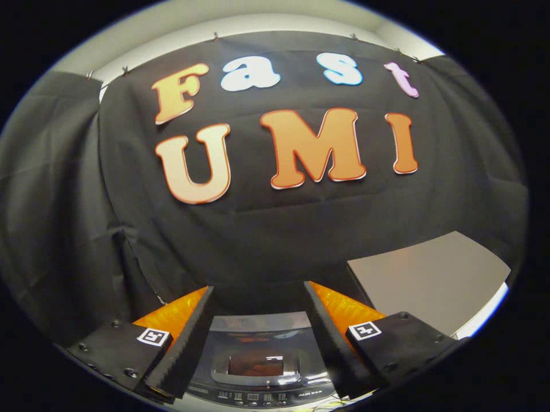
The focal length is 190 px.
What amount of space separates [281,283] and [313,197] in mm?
467

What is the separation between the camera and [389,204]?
2.333 ft

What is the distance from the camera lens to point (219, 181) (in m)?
0.69

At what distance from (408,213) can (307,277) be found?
0.59m

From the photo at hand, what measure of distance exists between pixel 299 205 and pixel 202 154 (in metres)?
0.44

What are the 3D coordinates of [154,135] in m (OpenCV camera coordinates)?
(-0.533, -0.375, 0.665)

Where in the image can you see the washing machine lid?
(256,361)

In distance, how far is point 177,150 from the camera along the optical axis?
66.6cm

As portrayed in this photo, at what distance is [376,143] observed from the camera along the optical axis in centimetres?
65.3

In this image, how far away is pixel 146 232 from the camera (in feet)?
2.36

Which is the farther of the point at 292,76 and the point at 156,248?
the point at 156,248

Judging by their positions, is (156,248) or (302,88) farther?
(156,248)

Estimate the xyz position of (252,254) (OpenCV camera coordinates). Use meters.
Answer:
(-0.090, 0.232, 0.758)

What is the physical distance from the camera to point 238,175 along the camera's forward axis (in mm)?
682

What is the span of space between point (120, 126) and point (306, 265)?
121.4 cm

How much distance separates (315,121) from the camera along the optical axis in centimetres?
63.6

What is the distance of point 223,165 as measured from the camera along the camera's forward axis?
674mm

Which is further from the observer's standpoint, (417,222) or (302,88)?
(417,222)
